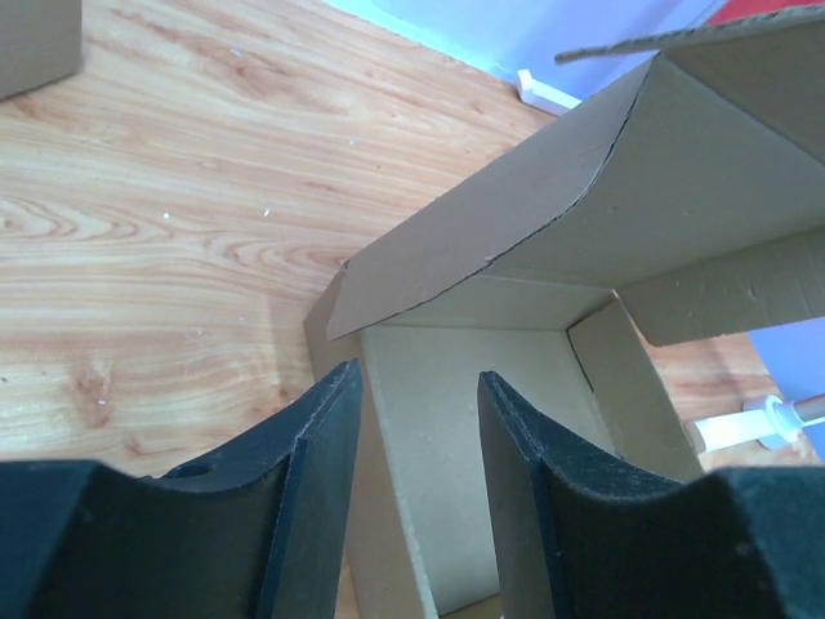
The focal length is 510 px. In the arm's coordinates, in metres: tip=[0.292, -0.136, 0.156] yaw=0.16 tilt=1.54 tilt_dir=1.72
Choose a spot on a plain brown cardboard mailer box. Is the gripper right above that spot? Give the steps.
Plain brown cardboard mailer box: pixel (468, 299)
Spot straight below the gripper: (264, 504)
Gap right in the picture ≈ 0.099 m
Gap up in the picture ≈ 0.148 m
Picture right, in the arm's axes = (cos(yaw), sin(yaw)) = (cos(0.16), sin(0.16)) = (0.987, 0.159)
Picture up, in the arm's axes = (-sin(yaw), cos(yaw)) = (-0.159, 0.987)
Move = gap right × picture right + gap up × picture up = 0.099 × (0.987, 0.159) + 0.148 × (-0.159, 0.987) = (0.074, 0.162) m
Goal = tip + move = (0.292, -0.136) + (0.074, 0.162) = (0.366, 0.026) m
Distance to move = √(0.074² + 0.162²) = 0.178 m
Lined up (within 0.02 m)? 0.178 ≥ 0.02, so no
